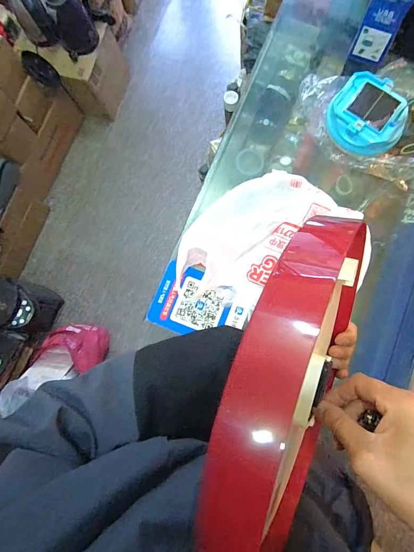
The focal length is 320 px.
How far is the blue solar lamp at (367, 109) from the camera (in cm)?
73.0
